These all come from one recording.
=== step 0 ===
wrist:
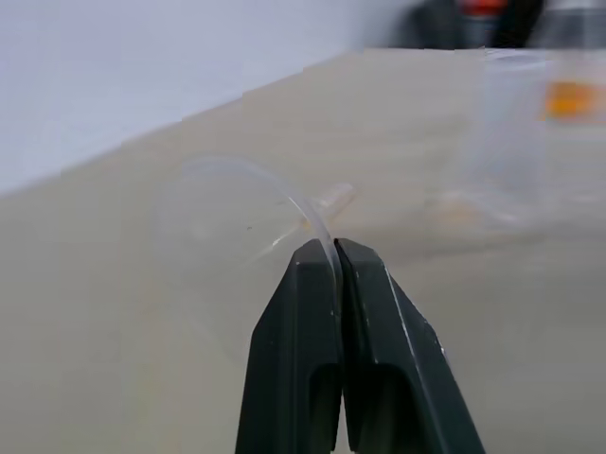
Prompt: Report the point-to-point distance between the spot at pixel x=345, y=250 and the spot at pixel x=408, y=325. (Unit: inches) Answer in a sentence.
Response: The real-world distance between the spot at pixel x=345, y=250 and the spot at pixel x=408, y=325 is approximately 0.9 inches.

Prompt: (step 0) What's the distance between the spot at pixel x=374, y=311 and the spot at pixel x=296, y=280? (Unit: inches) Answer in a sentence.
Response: The spot at pixel x=374, y=311 and the spot at pixel x=296, y=280 are 0.6 inches apart.

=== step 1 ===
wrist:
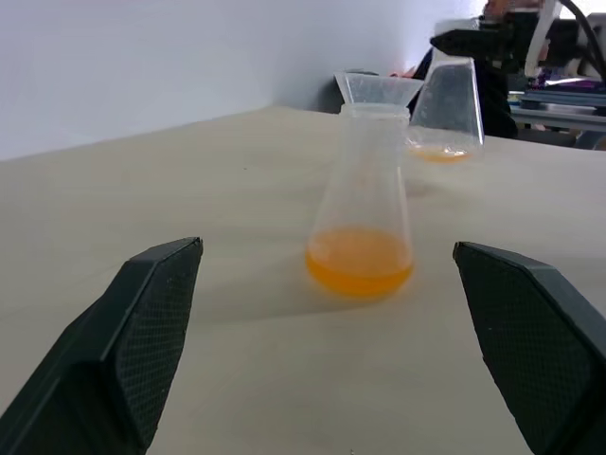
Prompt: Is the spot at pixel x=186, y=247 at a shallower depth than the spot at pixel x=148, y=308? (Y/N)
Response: N.

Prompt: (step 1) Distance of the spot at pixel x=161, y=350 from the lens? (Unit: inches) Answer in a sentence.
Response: The spot at pixel x=161, y=350 is at a depth of 2.9 inches.

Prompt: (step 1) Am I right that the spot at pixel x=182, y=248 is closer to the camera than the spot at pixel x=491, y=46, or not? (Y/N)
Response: Y.

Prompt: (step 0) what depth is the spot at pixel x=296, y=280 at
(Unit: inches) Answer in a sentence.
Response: Relative to the camera, the spot at pixel x=296, y=280 sits at a depth of 2.8 inches.

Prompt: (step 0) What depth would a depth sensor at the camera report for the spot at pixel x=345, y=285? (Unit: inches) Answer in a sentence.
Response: Measured from the camera, the spot at pixel x=345, y=285 is 2.9 inches away.

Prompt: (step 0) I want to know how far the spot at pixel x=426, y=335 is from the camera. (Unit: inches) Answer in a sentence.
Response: Looking through the camera, the spot at pixel x=426, y=335 is about 2.5 inches away.

